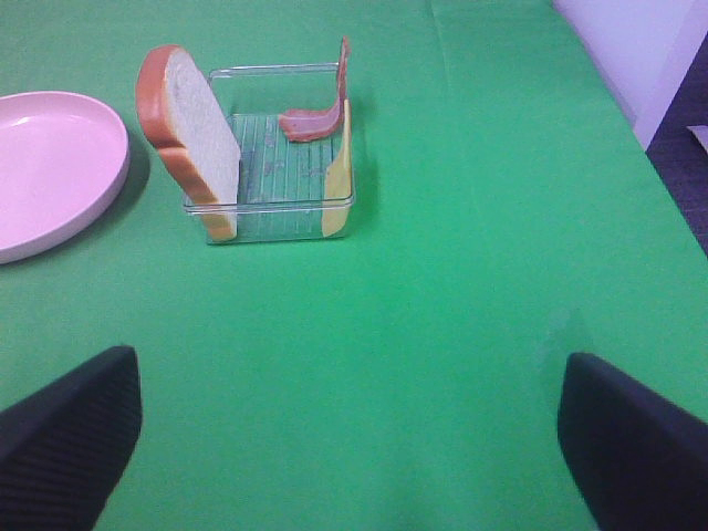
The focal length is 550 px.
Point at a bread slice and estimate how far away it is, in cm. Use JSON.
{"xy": [183, 122], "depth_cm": 39.1}
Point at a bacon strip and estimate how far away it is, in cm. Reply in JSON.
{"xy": [301, 124], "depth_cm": 54.0}
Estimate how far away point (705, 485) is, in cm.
7.8
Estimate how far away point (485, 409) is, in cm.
36.1
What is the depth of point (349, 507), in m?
0.326
